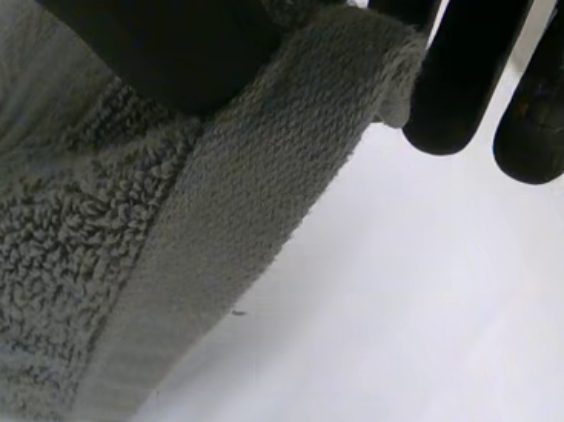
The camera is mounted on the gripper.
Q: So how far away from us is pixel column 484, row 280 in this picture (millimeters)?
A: Maybe 497 millimeters.
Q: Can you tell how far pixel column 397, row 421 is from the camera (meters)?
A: The camera is 0.398 meters from pixel column 397, row 421.
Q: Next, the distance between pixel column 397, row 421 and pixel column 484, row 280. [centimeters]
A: Just about 15.8 centimeters.
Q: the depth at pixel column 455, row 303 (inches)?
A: It's 18.4 inches away.
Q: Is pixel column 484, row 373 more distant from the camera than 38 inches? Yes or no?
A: No
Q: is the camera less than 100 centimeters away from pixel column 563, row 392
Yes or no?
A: Yes
